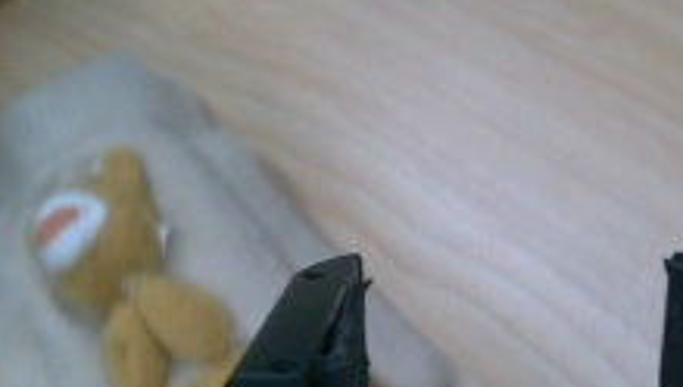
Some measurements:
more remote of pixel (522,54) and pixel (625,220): Pixel (522,54).
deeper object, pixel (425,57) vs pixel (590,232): Pixel (425,57).
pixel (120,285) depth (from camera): 197 millimetres.
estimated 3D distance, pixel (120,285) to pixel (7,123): 92 millimetres.
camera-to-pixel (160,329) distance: 191 millimetres.
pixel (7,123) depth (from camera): 256 millimetres.
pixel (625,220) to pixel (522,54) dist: 87 millimetres.
